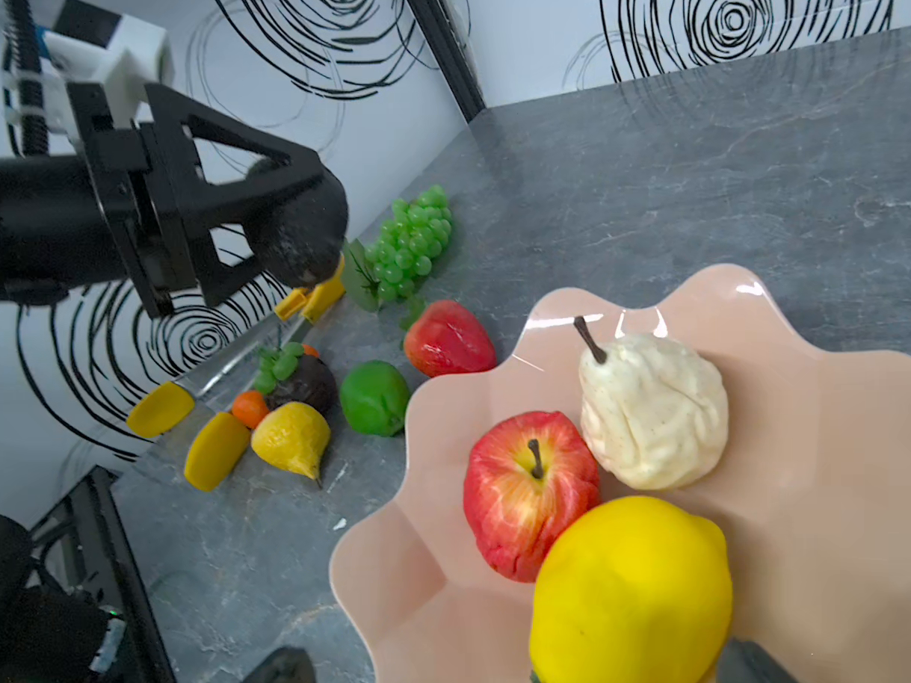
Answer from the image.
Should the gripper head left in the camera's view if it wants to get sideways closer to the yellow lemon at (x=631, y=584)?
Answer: No.
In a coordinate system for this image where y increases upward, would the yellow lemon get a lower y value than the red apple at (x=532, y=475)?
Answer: Yes.
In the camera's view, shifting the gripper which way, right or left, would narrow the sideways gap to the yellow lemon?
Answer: Right.
